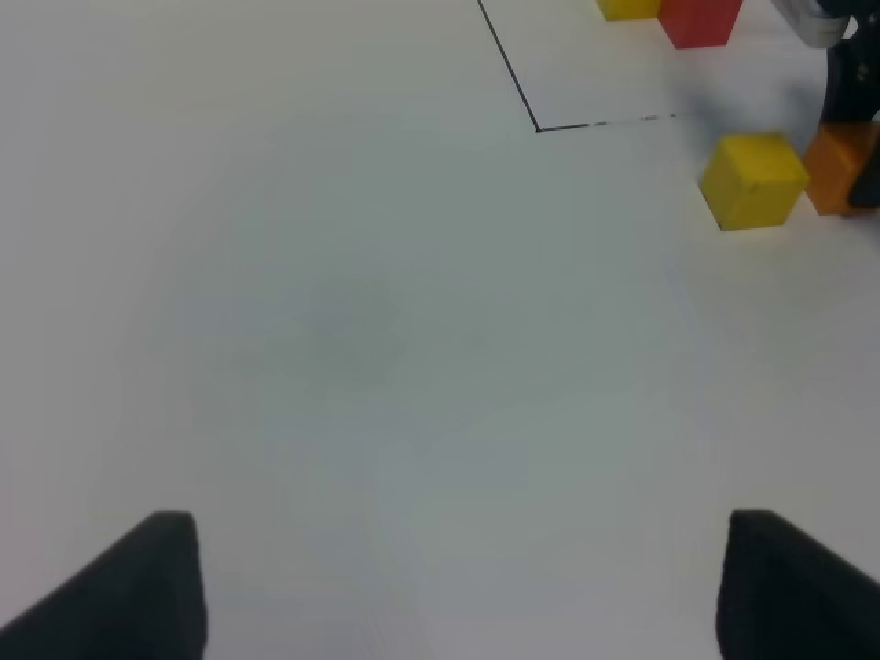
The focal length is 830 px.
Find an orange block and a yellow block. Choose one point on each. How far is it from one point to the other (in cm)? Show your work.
Orange block: at (842, 147), depth ~ 47.5 cm
Yellow block: at (756, 178), depth ~ 46.0 cm
Offset across the image ~ 5.7 cm
Depth offset = 47.5 - 46.0 = 1.5 cm
Total distance = sqrt(offset across the image**2 + depth offset**2) = sqrt(5.7**2 + 1.5**2) = 5.9 cm
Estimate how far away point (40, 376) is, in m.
0.412
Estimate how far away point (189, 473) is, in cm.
38.4
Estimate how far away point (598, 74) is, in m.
0.565
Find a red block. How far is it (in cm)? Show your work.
Position in the image: (695, 24)
Edge pixels: (662, 24), (733, 24)
Apparent span = 733 - 662 = 71 px
Real span ~ 4.8 cm
Depth = focal length * real span / apparent span = 830 * 4.8 / 71 = 56.1 cm
